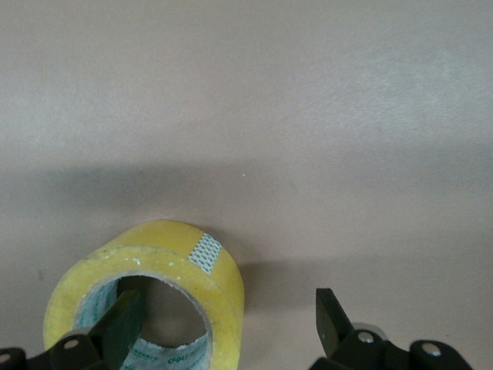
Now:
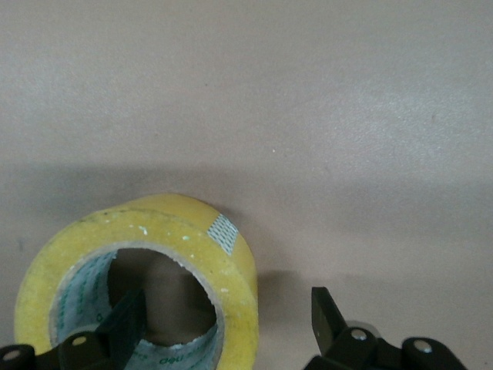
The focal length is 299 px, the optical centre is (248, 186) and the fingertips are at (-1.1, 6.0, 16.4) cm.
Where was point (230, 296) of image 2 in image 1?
[213, 307]
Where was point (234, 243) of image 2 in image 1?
[215, 260]
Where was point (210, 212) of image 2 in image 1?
[194, 234]
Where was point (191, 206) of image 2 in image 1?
[176, 233]
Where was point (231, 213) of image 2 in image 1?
[214, 230]
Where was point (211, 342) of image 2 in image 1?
[206, 343]
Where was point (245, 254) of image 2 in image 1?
[226, 268]
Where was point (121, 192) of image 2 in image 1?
[118, 223]
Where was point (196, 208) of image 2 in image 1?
[180, 234]
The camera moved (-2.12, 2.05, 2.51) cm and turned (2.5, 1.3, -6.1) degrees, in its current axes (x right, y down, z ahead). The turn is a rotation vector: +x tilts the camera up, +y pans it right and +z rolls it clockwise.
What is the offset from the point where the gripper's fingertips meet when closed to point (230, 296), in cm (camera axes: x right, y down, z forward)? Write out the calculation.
Match in image 1: (213, 307)
Lens distortion: small
Without the rotation = (213, 307) rotated by (-2.5, -1.3, 6.1) degrees = (192, 318)
Disparity in x = 192 − 230 = -38 px
Pixels from centre = 192 − 248 = -56 px
Depth = (focal length × move right − pixels from centre × move ahead) / disparity = (299 × (-2.12) − (-56) × 2.51) / (-38) = (-633.88 − (-140.56)) / (-38) = -493.32 / (-38) = 13.0 cm
Right of the camera = (x − centre x) × depth / focal length = (230 − 248) × 13.0 / 299 = -0.8 cm
Down from the camera = (y − centre y) × depth / focal length = (296 − 186) × 13.0 / 299 = 4.8 cm
From the fingertips = (right, down, depth) − fingertips = (-0.8, 4.8, 13.0) − (-1.1, 6.0, 16.4) = (0.3, -1.2, -3.4) cm
Between the fingers? maybe
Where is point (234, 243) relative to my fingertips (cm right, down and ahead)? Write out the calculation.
Match in image 1: (215, 260)
Lens distortion: small
Without the rotation = (215, 260) rotated by (-2.5, -1.3, 6.1) degrees = (199, 270)
Disparity in x = 199 − 234 = -35 px
Pixels from centre = 199 − 248 = -49 px
Depth = (focal length × move right − pixels from centre × move ahead) / disparity = (299 × (-2.12) − (-49) × 2.51) / (-35) = (-633.88 − (-122.99)) / (-35) = -510.89 / (-35) = 14.6 cm
Right of the camera = (x − centre x) × depth / focal length = (234 − 248) × 14.6 / 299 = -0.7 cm
Down from the camera = (y − centre y) × depth / focal length = (243 − 186) × 14.6 / 299 = 2.8 cm
From the fingertips = (right, down, depth) − fingertips = (-0.7, 2.8, 14.6) − (-1.1, 6.0, 16.4) = (0.4, -3.2, -1.8) cm
Between the fingers? no
